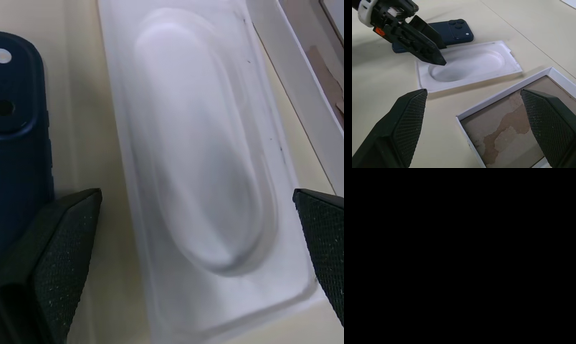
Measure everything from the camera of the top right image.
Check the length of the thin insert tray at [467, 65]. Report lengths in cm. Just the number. 17.5
